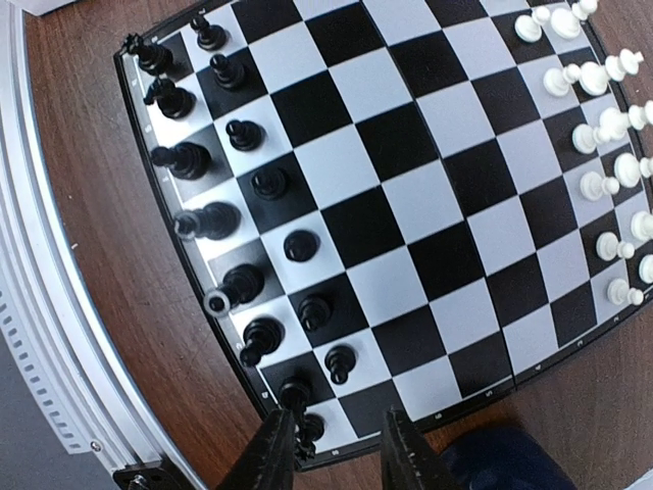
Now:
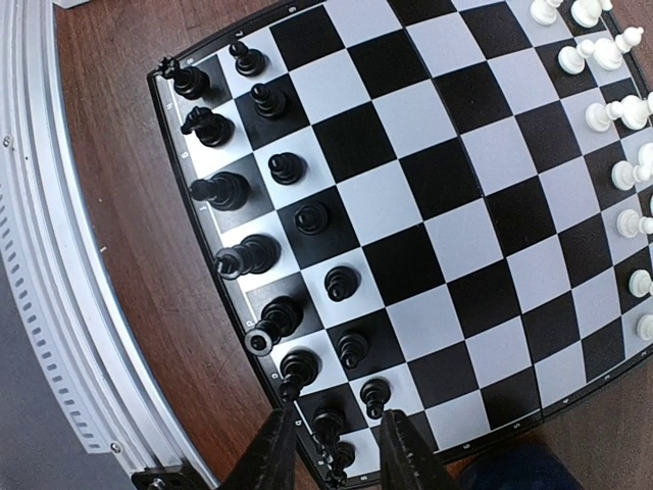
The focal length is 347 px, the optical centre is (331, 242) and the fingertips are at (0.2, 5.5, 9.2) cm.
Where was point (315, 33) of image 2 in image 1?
[274, 9]
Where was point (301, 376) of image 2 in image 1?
[263, 342]
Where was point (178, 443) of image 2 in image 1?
[155, 438]
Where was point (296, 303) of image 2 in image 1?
[257, 270]
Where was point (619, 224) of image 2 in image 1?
[583, 186]
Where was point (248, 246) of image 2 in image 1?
[207, 211]
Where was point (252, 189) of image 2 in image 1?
[212, 158]
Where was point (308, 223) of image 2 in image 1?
[264, 185]
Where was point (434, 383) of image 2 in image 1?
[399, 349]
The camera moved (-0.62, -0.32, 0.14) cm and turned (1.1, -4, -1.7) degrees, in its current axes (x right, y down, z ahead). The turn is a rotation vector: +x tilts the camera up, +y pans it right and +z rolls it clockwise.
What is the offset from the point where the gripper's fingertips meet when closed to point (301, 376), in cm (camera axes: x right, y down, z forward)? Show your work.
In image 1: (263, 342)
Lens distortion: too large to triangulate
Depth ~ 15.5 cm
Right of the camera ~ -1.4 cm
Down from the camera ~ 6.3 cm
From the fingertips = (right, down, depth) - fingertips = (-1.4, 6.3, 15.5) - (0.2, 5.5, 9.2) = (-1.6, 0.8, 6.3) cm
Between the fingers? no
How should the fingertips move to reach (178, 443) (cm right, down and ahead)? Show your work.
In image 1: (155, 438)
Lens distortion: too large to triangulate
Depth ~ 20.4 cm
Right of the camera ~ -11.1 cm
Down from the camera ~ 14.5 cm
From the fingertips = (right, down, depth) - fingertips = (-11.1, 14.5, 20.4) - (0.2, 5.5, 9.2) = (-11.3, 9.0, 11.2) cm
Between the fingers? no
